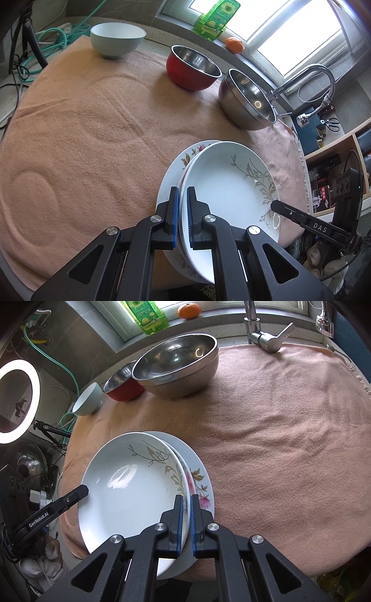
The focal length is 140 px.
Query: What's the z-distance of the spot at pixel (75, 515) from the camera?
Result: About 9.8 inches.
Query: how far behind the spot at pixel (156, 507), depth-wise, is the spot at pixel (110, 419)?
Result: About 5.3 inches.
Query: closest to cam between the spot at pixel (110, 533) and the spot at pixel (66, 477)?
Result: The spot at pixel (110, 533).
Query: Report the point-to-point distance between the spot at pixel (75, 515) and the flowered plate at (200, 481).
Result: About 12.5 inches.
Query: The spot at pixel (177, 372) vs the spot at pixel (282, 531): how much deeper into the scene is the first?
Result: About 1.1 inches.
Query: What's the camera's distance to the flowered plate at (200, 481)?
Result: About 5.8 inches.
